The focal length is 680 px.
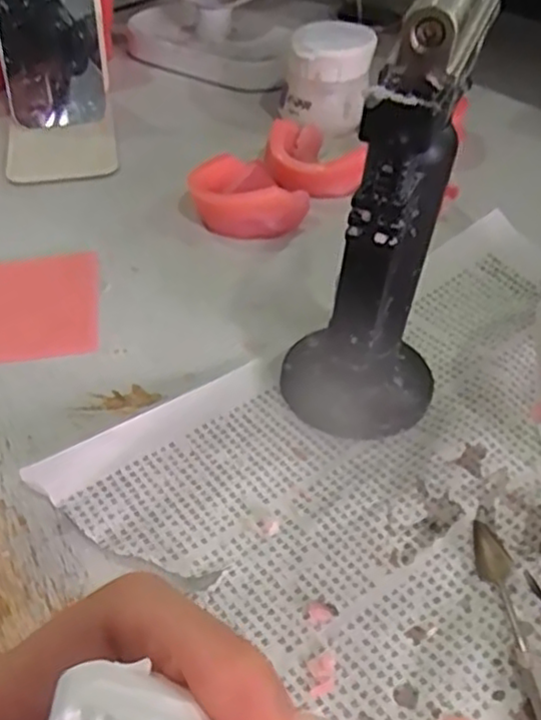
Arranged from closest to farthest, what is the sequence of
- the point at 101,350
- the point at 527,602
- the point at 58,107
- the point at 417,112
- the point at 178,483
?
the point at 417,112, the point at 527,602, the point at 178,483, the point at 101,350, the point at 58,107

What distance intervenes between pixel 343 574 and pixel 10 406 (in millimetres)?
153

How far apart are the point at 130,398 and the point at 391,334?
0.108 m

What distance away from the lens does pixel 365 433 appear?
279mm

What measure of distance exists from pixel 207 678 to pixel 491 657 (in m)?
0.141

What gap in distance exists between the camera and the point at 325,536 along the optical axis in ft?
0.794

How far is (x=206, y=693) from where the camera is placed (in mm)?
102

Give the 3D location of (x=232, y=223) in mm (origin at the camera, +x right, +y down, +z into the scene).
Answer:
(-22, -71, 383)

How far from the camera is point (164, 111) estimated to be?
50.3 centimetres

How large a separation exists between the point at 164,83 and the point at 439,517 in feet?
1.315

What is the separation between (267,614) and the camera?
219 mm

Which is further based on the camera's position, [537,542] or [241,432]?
[241,432]

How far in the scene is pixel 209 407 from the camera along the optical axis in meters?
0.282

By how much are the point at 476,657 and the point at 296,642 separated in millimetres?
55

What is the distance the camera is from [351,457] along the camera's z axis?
272mm

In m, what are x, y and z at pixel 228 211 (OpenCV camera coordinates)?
(-0.024, -0.078, 0.385)

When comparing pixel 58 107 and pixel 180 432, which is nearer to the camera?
pixel 180 432

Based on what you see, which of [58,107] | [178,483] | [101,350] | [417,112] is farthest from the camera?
[58,107]

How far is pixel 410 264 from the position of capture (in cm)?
25.0

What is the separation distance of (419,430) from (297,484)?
0.186ft

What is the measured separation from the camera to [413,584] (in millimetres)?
232

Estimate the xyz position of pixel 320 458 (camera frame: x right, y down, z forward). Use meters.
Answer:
(0.019, 0.039, 0.271)

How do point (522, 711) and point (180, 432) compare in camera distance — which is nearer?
point (522, 711)
